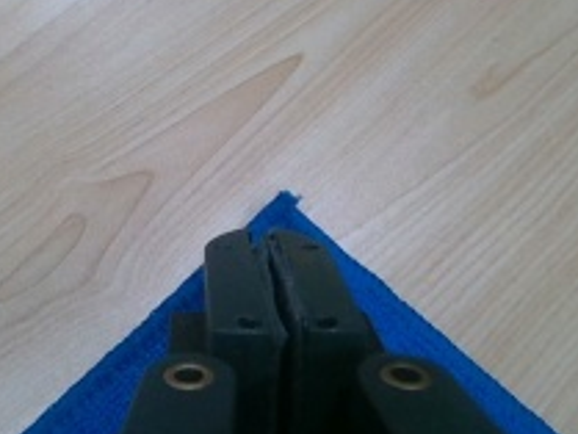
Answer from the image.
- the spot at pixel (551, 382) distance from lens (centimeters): 18.0
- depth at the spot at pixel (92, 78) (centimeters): 19.6
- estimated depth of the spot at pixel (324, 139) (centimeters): 20.3
